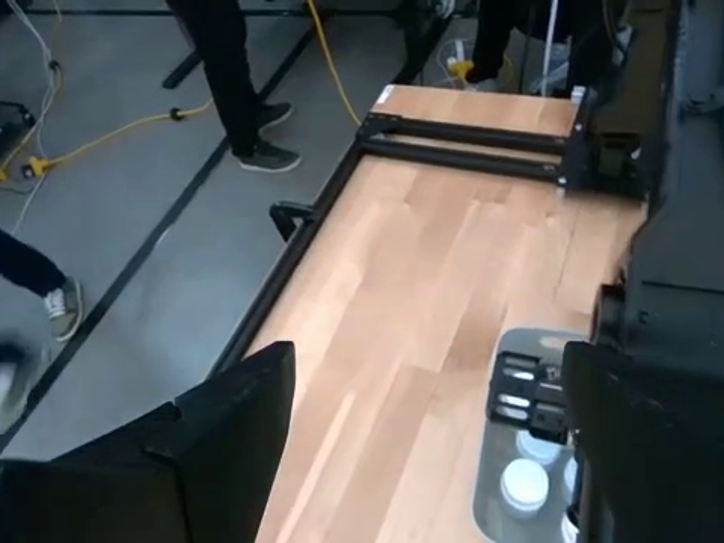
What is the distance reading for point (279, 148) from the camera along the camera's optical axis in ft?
7.626

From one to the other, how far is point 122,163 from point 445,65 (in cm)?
173.4

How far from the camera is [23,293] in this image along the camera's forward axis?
213.5cm

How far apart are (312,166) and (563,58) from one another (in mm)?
1423

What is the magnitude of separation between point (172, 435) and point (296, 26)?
3358 millimetres

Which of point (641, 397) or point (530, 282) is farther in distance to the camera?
point (530, 282)

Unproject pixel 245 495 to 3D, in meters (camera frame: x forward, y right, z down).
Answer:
(0.081, -0.019, 0.037)

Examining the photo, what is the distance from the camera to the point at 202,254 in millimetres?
2038

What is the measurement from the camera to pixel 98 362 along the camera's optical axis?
1823 millimetres

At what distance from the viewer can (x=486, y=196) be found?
0.694 meters

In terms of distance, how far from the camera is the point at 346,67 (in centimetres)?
263.0

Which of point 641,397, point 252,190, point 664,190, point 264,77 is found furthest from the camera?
point 264,77

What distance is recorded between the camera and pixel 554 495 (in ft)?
1.468

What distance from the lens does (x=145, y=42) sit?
10.931 ft

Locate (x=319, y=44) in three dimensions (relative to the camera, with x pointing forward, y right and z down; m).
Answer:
(2.829, -0.247, -1.314)

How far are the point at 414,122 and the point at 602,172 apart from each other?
303 millimetres

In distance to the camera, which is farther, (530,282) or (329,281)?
(329,281)
